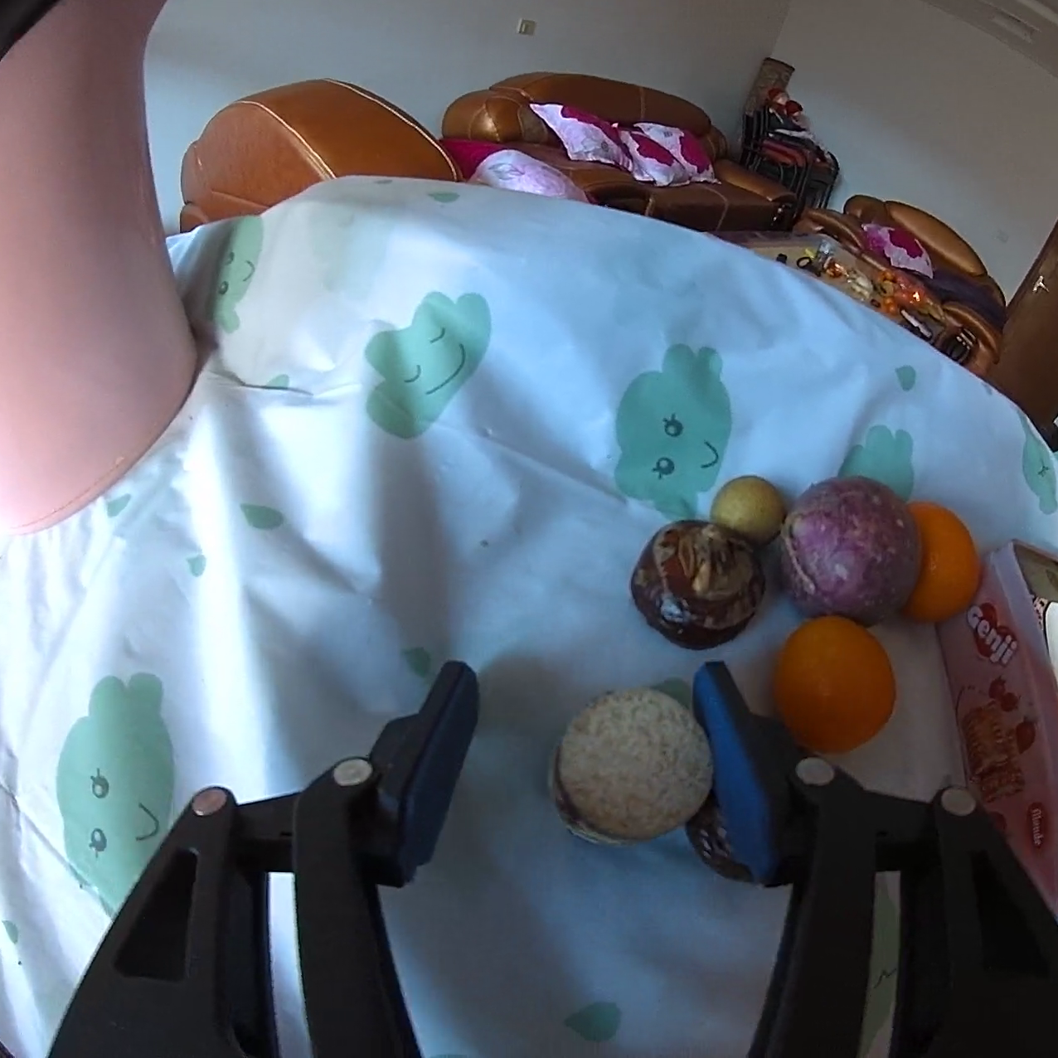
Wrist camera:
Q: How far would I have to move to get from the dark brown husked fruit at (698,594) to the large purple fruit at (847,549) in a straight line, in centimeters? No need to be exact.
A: 5
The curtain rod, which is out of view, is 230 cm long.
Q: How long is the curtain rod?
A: 230 cm
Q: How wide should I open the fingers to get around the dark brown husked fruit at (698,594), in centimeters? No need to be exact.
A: 4
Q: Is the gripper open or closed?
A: It is open.
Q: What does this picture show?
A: A gripper reaches over a table with a patterned white cloth, where several round fruits or vegetables sit near a pink box, with brown sofas in the background.
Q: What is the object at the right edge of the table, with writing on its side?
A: A pink box
